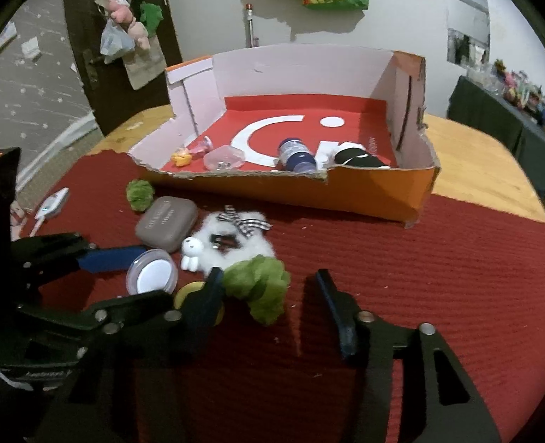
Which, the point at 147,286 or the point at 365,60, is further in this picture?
the point at 365,60

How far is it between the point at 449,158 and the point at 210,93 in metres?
0.36

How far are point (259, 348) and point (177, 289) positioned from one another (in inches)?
2.73

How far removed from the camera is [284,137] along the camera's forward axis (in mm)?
249

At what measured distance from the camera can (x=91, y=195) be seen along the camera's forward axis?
9.51 inches

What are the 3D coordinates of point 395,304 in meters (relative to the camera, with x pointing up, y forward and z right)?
(-0.050, 0.110, 0.074)

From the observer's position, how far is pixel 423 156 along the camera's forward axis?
132 mm

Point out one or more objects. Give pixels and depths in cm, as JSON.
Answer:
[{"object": "fuzzy green pom-pom", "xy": [263, 286], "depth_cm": 10.8}, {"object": "lid", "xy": [151, 273], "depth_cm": 14.0}]

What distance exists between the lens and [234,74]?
28.4 cm

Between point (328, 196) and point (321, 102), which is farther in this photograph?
point (321, 102)

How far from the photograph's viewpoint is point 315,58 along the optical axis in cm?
23.7

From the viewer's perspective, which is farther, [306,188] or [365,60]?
[365,60]

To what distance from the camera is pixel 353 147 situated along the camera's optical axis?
171 millimetres

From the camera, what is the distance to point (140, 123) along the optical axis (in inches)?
17.33

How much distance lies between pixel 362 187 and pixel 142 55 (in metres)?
1.51

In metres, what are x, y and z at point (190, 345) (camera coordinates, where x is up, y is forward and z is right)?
(-0.043, 0.063, -0.028)

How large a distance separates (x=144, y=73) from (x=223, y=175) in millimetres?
1446

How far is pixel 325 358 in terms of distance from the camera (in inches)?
3.83
